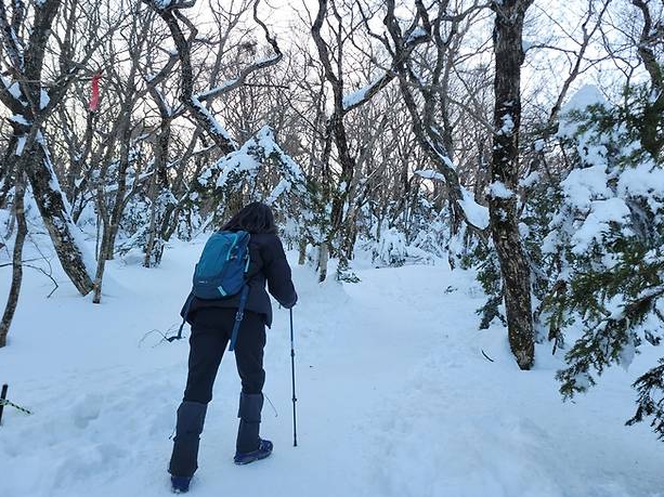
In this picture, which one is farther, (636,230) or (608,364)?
(636,230)

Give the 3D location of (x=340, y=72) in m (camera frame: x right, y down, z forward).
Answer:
(0.19, -3.75, 9.70)

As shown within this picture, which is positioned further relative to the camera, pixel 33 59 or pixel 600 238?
pixel 33 59

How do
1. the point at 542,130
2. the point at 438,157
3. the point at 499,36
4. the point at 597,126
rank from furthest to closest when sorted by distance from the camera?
the point at 438,157 → the point at 499,36 → the point at 542,130 → the point at 597,126

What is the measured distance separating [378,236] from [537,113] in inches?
448

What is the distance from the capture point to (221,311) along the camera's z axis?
3.15 m

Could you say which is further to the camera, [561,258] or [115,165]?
[115,165]

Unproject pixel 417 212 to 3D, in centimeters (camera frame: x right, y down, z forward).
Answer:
(502, -209, 2669)

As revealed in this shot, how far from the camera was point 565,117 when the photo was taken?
13.0 feet

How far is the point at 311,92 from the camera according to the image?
14.7m

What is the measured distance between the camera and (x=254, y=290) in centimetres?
322

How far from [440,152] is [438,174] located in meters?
1.26

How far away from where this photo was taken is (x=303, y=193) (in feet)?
25.5

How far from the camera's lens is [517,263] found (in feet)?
17.2

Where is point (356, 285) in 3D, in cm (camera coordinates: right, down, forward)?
(68, 101, 1246)

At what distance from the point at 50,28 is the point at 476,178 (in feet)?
58.1

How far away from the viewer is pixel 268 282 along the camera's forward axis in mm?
3407

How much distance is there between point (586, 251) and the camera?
15.2ft

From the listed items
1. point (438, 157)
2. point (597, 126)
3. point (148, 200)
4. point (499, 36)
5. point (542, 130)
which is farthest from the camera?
point (148, 200)

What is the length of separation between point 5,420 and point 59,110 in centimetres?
1242

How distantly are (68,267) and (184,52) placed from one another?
409 centimetres

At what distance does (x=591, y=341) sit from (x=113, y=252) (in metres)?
13.0

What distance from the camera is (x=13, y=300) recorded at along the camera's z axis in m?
4.73
